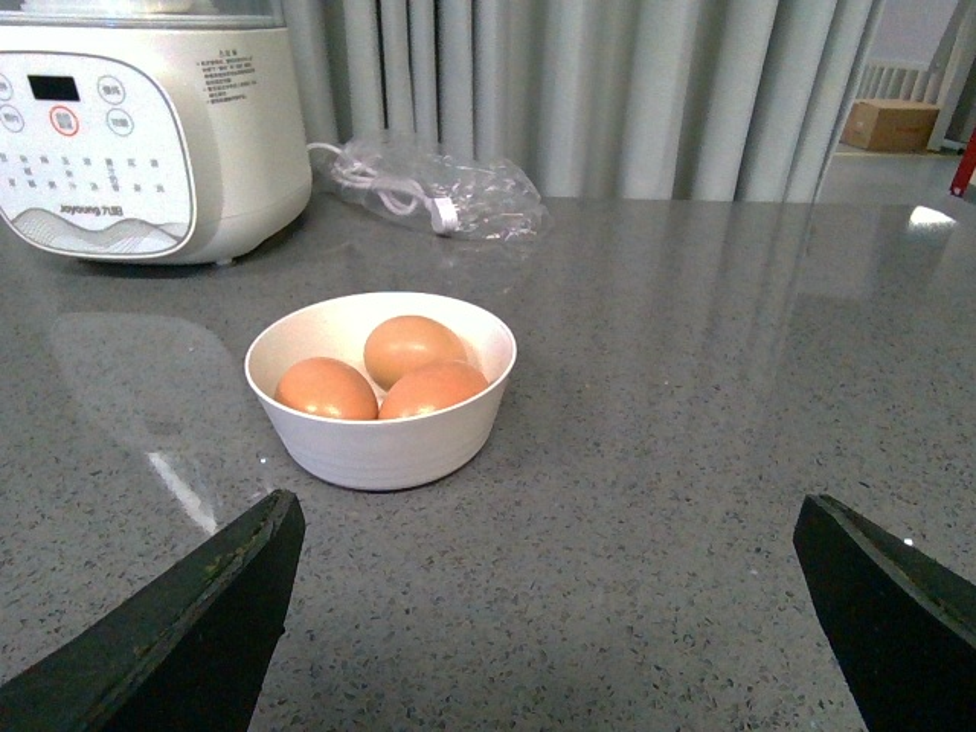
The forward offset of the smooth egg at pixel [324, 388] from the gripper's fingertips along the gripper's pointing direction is 14.1 cm.
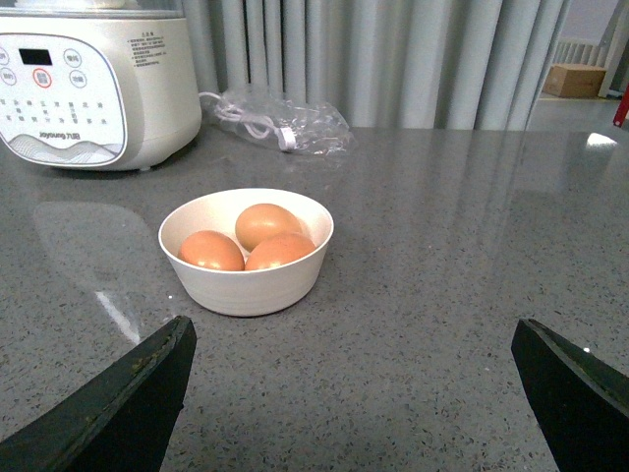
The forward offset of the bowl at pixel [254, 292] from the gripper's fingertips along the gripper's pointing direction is 11.2 cm.
